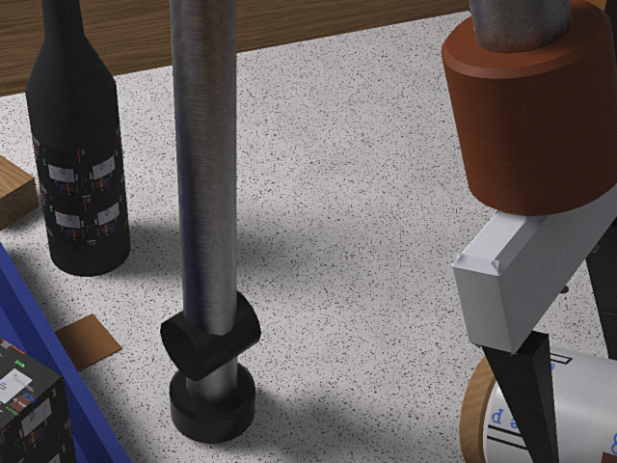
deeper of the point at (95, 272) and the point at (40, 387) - the point at (95, 272)
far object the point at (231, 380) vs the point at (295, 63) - the point at (295, 63)
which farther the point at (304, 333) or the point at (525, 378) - the point at (304, 333)
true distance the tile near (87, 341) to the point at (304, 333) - 19.1 cm
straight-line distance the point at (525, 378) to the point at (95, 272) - 62.4 cm
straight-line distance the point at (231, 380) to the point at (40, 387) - 22.1 cm
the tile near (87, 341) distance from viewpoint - 103.3 cm
